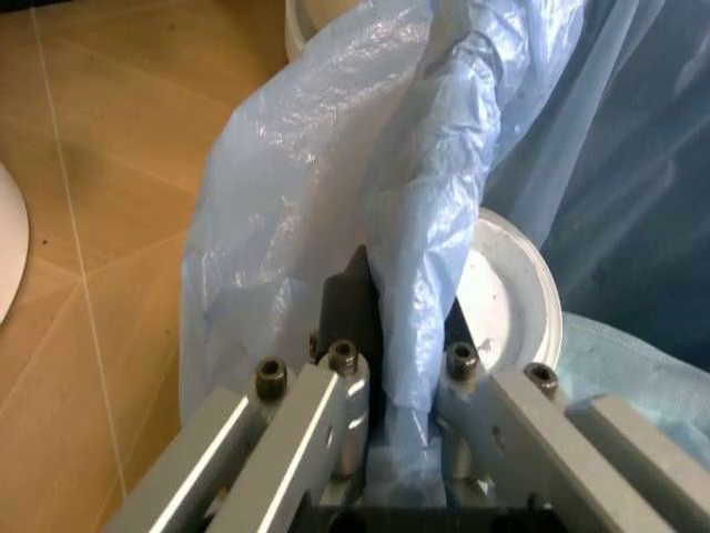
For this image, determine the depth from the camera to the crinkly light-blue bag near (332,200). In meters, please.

About 0.162 meters.

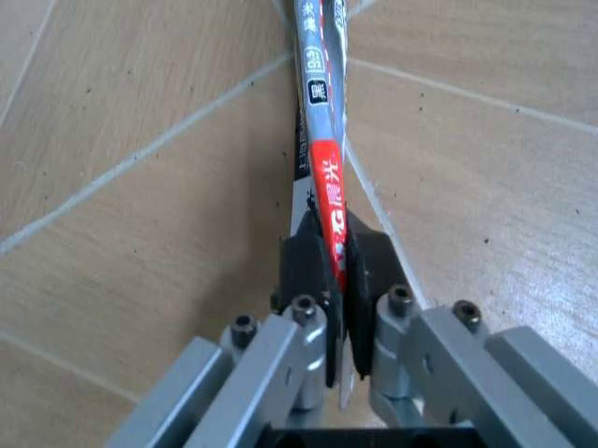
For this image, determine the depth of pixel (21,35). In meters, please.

About 0.168 meters.

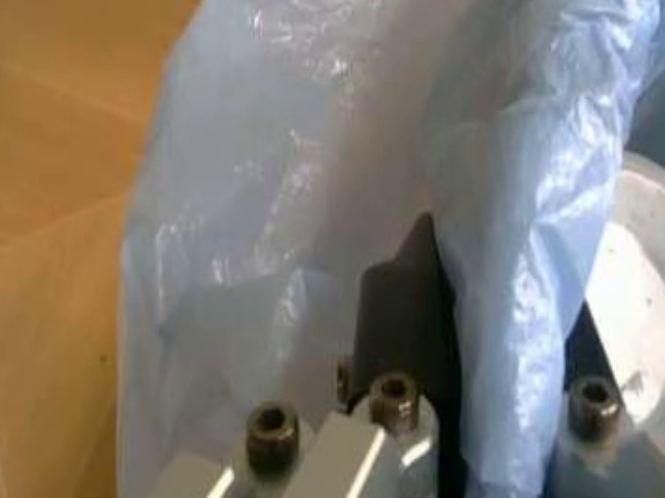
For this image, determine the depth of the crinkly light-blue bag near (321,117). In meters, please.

About 0.161 meters.

